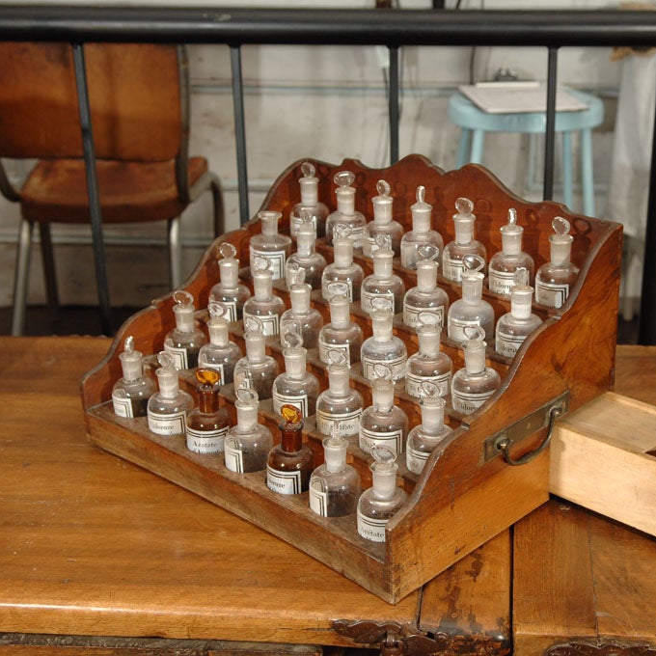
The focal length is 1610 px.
### Give me the range from the camera to the metal chair near (120, 134). Use meters. Return JSON.
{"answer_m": 3.47}

### Where along the depth axis is the small glass bottle near (334, 480), counting from the camera? Use meters. Return JSON.
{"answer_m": 1.62}

### Give the depth of the wooden apothecary cabinet near (461, 459) relative to the camera. Use meters. Return JSON.
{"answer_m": 1.59}

